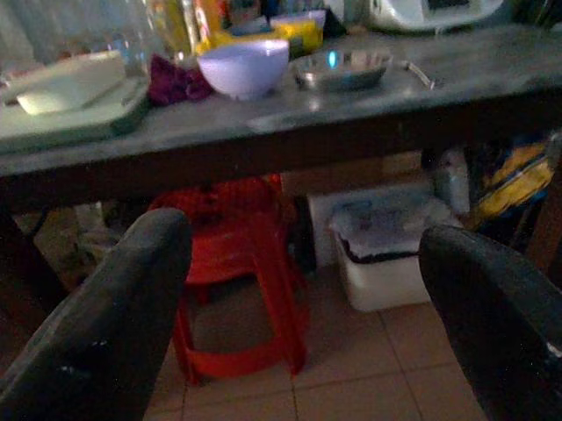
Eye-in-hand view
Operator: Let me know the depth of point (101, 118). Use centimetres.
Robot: 46.8cm
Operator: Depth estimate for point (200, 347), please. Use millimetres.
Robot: 1028mm
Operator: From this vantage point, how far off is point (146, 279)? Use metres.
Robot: 0.069m
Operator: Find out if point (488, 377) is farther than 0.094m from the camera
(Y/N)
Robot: N
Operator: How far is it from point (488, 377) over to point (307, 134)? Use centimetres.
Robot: 40.2cm
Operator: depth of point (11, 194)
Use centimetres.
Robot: 45.9cm
